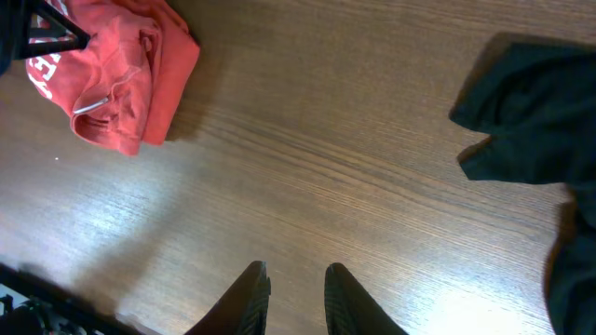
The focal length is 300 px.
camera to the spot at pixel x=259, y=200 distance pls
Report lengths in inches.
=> about 14.4 inches
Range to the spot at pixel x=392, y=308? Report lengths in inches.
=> about 13.2 inches
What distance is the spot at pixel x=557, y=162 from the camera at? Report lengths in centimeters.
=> about 26.1 centimeters
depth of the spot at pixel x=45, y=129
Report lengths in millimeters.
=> about 451 millimeters
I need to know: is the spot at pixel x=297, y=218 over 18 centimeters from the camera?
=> yes
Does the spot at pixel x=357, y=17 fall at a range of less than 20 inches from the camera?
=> yes
